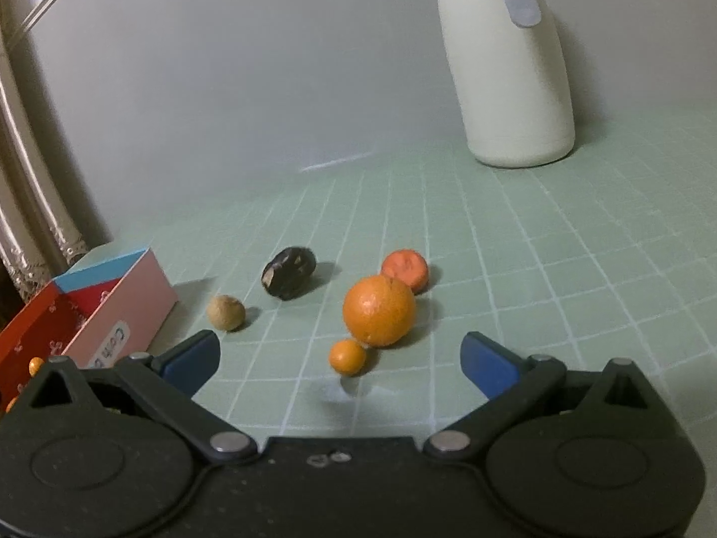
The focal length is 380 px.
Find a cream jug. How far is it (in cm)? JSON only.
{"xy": [506, 56], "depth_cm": 29.1}
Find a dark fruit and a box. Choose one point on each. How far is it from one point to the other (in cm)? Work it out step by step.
Dark fruit: at (289, 272), depth ≈ 26.4 cm
Box: at (115, 307), depth ≈ 24.3 cm
Difference in the image plane ≈ 13.6 cm
Depth difference = 26.4 - 24.3 = 2.1 cm
Straight-line distance = √(difference in the image plane² + depth difference²) = √(13.6² + 2.1²) = 13.8 cm
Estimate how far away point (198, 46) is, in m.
0.474
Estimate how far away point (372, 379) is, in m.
0.185
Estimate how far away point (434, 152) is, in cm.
47.2
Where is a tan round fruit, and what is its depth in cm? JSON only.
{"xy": [225, 313], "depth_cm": 25.2}
